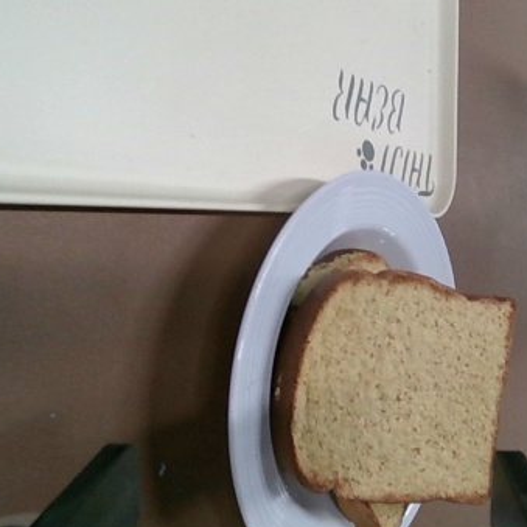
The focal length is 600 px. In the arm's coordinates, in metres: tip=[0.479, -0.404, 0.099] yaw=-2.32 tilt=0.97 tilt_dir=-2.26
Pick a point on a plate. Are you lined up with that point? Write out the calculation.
Plate: pixel (359, 210)
Spot straight below the gripper: (89, 420)
Error right in the picture ≈ 0.141 m
Error up in the picture ≈ 0.081 m
Picture right, in the arm's axes = (cos(yaw), sin(yaw)) = (cos(-2.32), sin(-2.32)) = (-0.681, -0.732)
Picture up, in the arm's axes = (-sin(yaw), cos(yaw)) = (0.732, -0.681)
Move = error right × picture right + error up × picture up = 0.141 × (-0.681, -0.732) + 0.081 × (0.732, -0.681) = (-0.037, -0.158) m
New position = tip + move = (0.479, -0.404) + (-0.037, -0.158) = (0.442, -0.562) m
Length of the move = √((-0.037)² + (-0.158)²) = 0.162 m
Lined up (within 0.02 m)? 0.162 ≥ 0.02, so no
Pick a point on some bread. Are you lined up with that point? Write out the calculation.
Bread: pixel (390, 364)
Spot straight below the gripper: (89, 420)
Error right in the picture ≈ 0.121 m
Error up in the picture ≈ 0.005 m
Picture right, in the arm's axes = (cos(yaw), sin(yaw)) = (cos(-2.32), sin(-2.32)) = (-0.681, -0.732)
Picture up, in the arm's axes = (-sin(yaw), cos(yaw)) = (0.732, -0.681)
Move = error right × picture right + error up × picture up = 0.121 × (-0.681, -0.732) + 0.005 × (0.732, -0.681) = (-0.079, -0.092) m
New position = tip + move = (0.479, -0.404) + (-0.079, -0.092) = (0.400, -0.496) m
Length of the move = √((-0.079)² + (-0.092)²) = 0.121 m
Lined up (within 0.02 m)? 0.121 ≥ 0.02, so no
